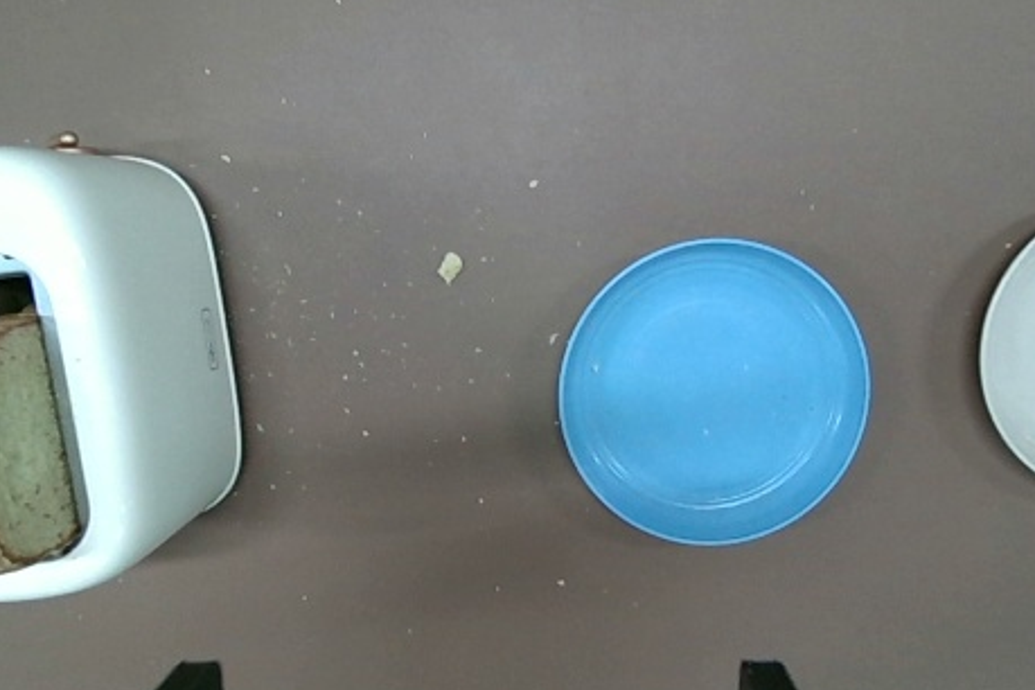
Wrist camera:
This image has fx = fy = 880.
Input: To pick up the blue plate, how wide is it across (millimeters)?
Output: 196
